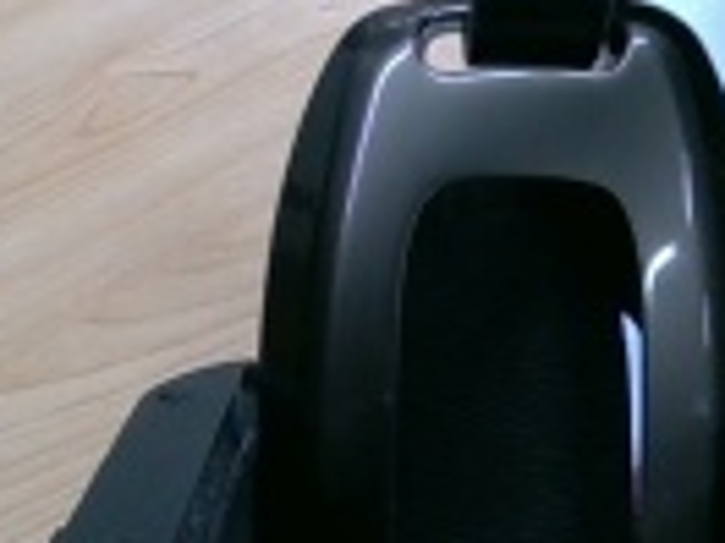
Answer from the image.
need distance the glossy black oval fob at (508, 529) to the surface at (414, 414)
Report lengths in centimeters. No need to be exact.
1
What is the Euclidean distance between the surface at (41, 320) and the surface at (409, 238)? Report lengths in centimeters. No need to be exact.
18
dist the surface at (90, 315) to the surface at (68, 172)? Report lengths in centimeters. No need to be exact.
4
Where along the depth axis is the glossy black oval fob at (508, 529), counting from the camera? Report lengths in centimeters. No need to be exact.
9
